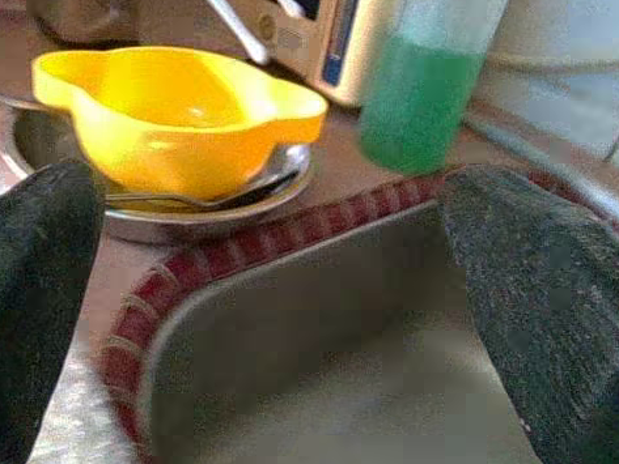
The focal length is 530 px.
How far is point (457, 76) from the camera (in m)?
0.302
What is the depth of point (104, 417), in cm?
14.8
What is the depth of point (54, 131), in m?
0.286
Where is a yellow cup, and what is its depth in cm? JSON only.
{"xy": [170, 144], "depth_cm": 22.8}
